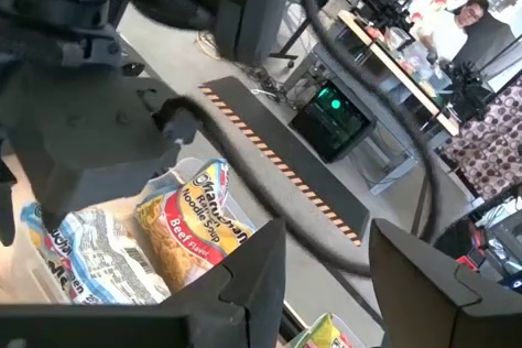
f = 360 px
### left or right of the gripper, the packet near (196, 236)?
Left.

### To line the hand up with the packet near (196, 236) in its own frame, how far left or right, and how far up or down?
11.2 centimetres to the left / 13.1 centimetres down.

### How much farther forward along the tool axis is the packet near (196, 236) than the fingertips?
~22.0 centimetres.

